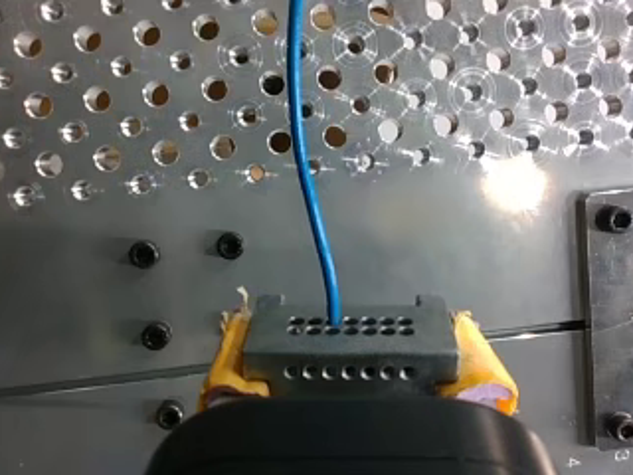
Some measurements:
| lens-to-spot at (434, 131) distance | 8.4 inches |
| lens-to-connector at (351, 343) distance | 4.5 inches |
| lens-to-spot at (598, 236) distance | 8.5 inches |
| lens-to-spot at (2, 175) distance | 8.4 inches |
